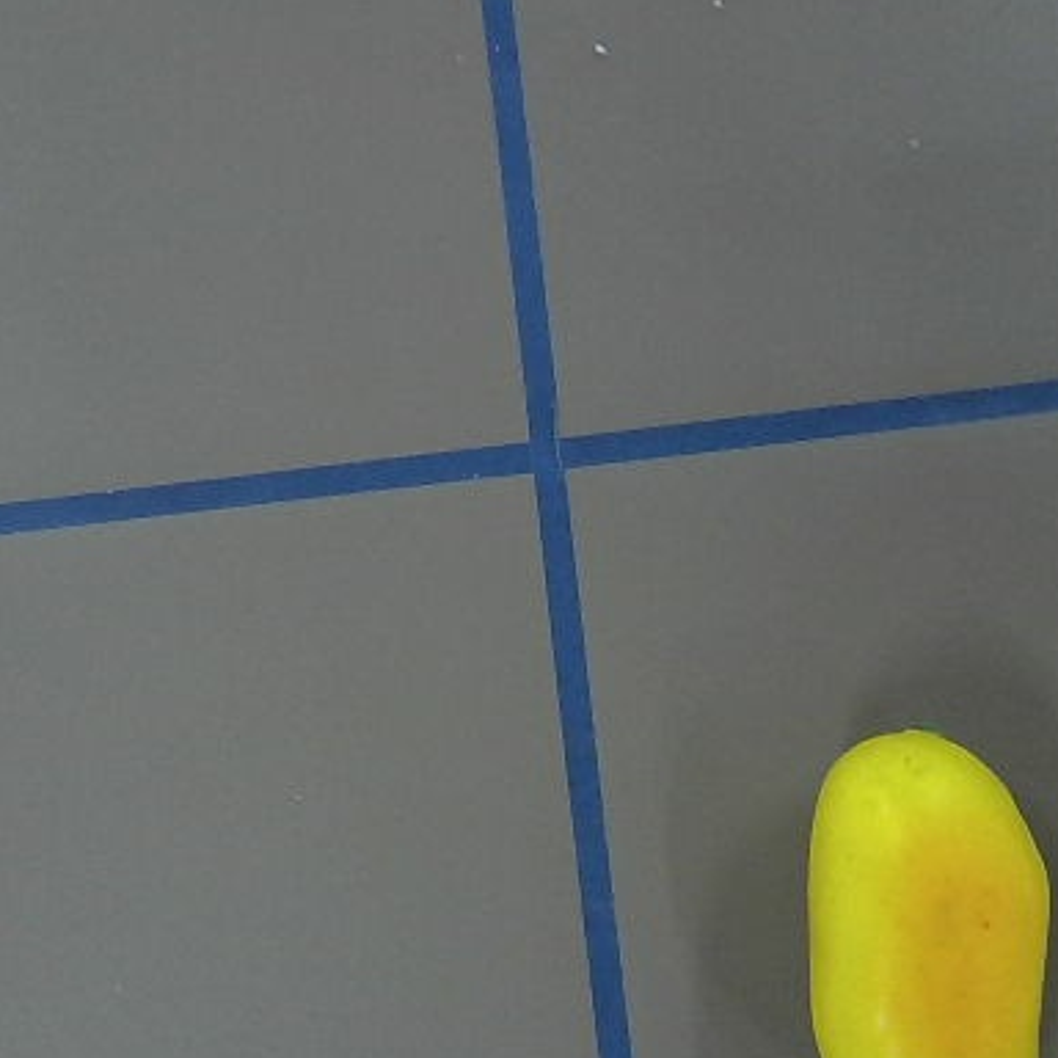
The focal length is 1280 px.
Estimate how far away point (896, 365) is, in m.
0.384
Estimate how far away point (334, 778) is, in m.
0.392
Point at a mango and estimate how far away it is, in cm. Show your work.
Pixel: (929, 951)
Endpoints: (808, 950), (1048, 950)
Size in pixels = 1048 - 808 = 240 px
Actual size ≈ 6.1 cm
Distance from the camera = focal length * actual size / size in pixels = 1280 * 6.1 / 240 = 32.5 cm
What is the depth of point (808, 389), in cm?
38.6
